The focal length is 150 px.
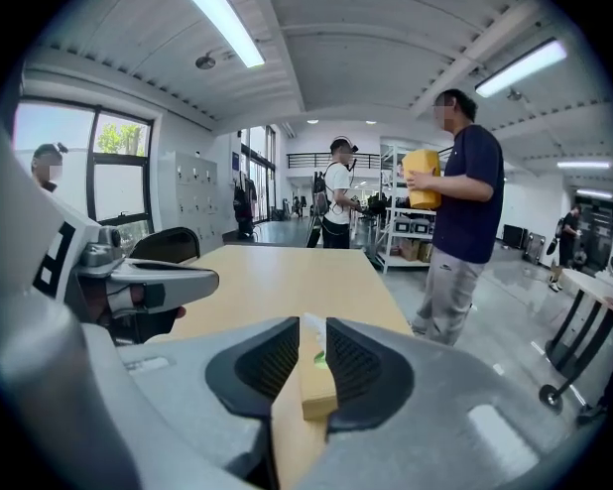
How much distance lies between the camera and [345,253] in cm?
91.1

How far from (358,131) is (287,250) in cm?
610.6

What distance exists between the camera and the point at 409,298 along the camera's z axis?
1.543 m

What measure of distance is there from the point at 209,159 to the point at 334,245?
301.3 centimetres

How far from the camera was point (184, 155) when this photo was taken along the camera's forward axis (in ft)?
5.137

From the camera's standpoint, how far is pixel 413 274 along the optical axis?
206.6cm

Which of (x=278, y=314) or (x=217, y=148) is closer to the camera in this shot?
(x=278, y=314)

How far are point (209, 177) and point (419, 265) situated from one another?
365.5cm

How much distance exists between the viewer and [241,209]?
118.98 inches

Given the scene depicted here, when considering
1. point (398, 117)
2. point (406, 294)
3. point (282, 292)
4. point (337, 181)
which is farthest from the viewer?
point (398, 117)

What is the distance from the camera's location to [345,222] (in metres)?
1.386

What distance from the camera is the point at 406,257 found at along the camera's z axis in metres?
2.176

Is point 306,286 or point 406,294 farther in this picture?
point 406,294

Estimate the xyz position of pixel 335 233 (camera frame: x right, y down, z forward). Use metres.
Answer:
(0.281, -0.109, 1.419)

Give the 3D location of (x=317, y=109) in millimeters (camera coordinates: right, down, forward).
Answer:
(173, -2351, 2070)

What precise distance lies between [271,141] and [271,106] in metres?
3.499

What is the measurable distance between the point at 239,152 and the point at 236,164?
1.255ft

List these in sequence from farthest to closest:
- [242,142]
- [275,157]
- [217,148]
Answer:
[275,157], [242,142], [217,148]

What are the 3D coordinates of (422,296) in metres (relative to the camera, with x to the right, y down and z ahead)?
(1.433, 0.645, 1.530)

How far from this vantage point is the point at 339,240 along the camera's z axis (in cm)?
143.5

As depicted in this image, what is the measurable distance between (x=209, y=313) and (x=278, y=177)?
5917mm

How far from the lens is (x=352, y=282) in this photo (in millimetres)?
573

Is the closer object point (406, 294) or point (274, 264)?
point (274, 264)
